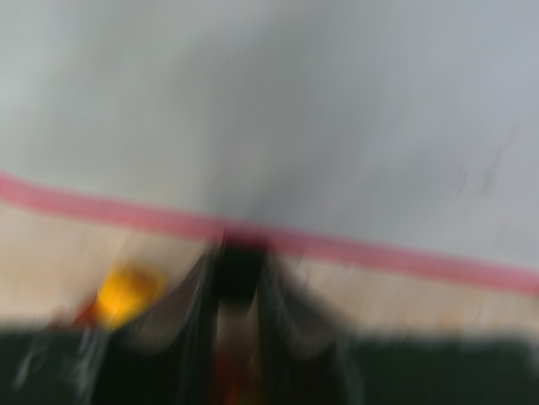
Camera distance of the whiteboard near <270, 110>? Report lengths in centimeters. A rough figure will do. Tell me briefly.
Around 14 cm.
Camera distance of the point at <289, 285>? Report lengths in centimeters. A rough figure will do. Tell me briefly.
Close to 10 cm.
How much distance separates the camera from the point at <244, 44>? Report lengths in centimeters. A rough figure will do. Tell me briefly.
The point at <244, 44> sits about 12 cm away.
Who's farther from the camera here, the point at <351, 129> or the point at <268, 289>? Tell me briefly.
The point at <351, 129> is more distant.
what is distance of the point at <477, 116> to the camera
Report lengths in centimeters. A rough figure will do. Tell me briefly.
Looks like 14 cm.
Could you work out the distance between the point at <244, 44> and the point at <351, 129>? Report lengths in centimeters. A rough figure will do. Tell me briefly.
5 cm
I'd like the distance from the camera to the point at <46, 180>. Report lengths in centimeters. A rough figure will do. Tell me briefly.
Roughly 14 cm from the viewpoint.
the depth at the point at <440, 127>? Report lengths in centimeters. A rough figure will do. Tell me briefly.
The point at <440, 127> sits about 14 cm away.
